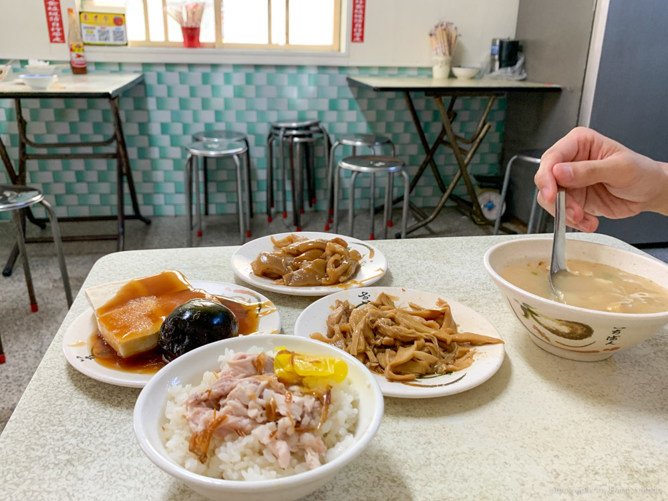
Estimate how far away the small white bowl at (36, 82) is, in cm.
272.1
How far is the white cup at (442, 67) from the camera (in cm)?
385.4
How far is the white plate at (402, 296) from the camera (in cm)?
86.1
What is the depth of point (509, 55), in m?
3.82
